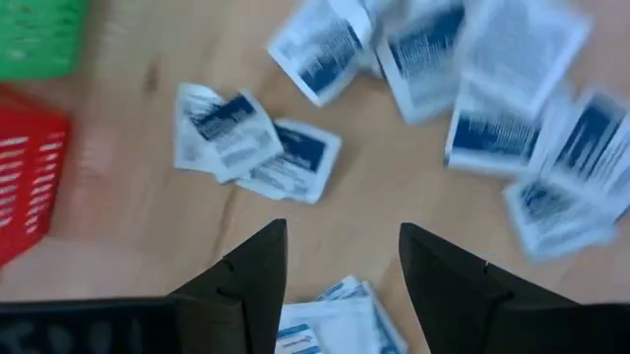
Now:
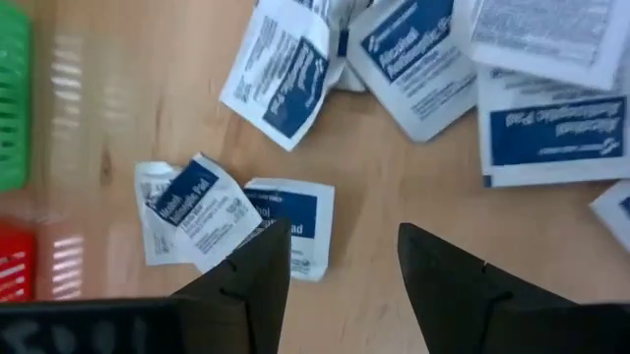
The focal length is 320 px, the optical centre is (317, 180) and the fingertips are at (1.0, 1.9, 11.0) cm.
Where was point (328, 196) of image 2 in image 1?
[335, 146]
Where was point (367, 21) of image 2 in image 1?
[400, 30]
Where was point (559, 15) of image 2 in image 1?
[523, 57]
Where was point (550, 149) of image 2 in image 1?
[491, 146]
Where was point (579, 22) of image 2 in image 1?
[533, 65]
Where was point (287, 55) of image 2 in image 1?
[332, 33]
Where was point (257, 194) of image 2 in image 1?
[280, 130]
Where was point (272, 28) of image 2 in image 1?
[326, 9]
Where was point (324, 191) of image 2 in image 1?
[333, 141]
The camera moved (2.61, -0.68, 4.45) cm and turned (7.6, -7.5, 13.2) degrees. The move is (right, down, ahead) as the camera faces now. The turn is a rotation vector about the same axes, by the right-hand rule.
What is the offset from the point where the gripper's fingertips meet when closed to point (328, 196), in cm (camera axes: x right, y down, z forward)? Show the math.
In image 1: (335, 146)
Lens distortion: small
Corrected for the turn = (335, 146) rotated by (-7.6, 7.5, -13.2) degrees = (374, 180)
Parallax in x = 374 - 328 = 46 px
Pixels from centre = 374 - 317 = 57 px
Depth = (focal length × move right - pixels from centre × move ahead) / parallax = (320 × 2.61 - 57 × 4.45) / 46 = (835.2 - 253.65) / 46 = 581.55 / 46 = 12.6 cm
Right of the camera = (x - centre x) × depth / focal length = (328 - 317) × 12.6 / 320 = 0.4 cm
Down from the camera = (y - centre y) × depth / focal length = (196 - 180) × 12.6 / 320 = 0.6 cm
Offset = (right, down, depth) - fingertips = (0.4, 0.6, 12.6) - (1.0, 1.9, 11.0) = (-0.6, -1.3, 1.6) cm
Is that point where the fingertips would close? no
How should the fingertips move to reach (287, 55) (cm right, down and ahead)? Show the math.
In image 1: (332, 33)
Lens distortion: small
Corrected for the turn = (332, 33) rotated by (-7.6, 7.5, -13.2) degrees = (344, 76)
Parallax in x = 344 - 287 = 57 px
Pixels from centre = 344 - 317 = 27 px
Depth = (focal length × move right - pixels from centre × move ahead) / parallax = (320 × 2.61 - 27 × 4.45) / 57 = (835.2 - 120.15) / 57 = 715.05 / 57 = 12.5 cm
Right of the camera = (x - centre x) × depth / focal length = (287 - 317) × 12.5 / 320 = -1.2 cm
Down from the camera = (y - centre y) × depth / focal length = (55 - 180) × 12.5 / 320 = -4.9 cm
Offset = (right, down, depth) - fingertips = (-1.2, -4.9, 12.5) - (1.0, 1.9, 11.0) = (-2.2, -6.8, 1.5) cm
Is that point where the fingertips would close? no
